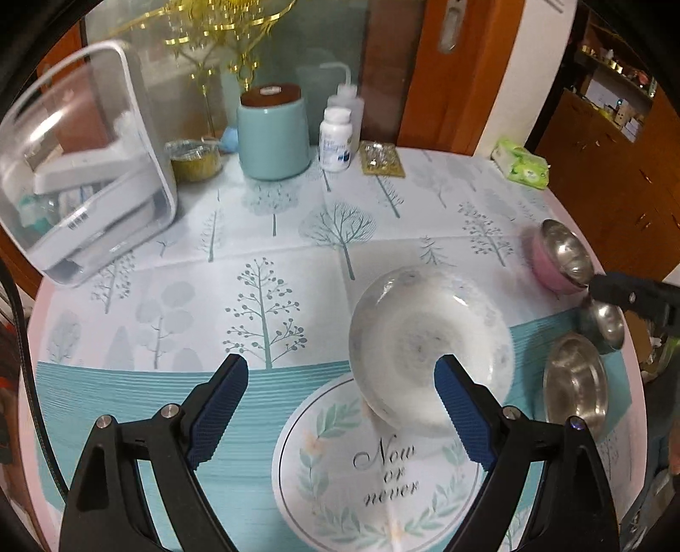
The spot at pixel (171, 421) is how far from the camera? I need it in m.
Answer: 0.062 m
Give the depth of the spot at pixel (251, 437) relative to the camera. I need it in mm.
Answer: 197 mm
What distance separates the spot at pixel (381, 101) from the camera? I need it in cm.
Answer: 41.1 cm
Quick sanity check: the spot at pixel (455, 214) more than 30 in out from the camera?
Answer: Nope
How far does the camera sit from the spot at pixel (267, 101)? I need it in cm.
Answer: 27.1 cm
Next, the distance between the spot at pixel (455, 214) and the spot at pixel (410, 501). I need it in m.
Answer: 0.382 m
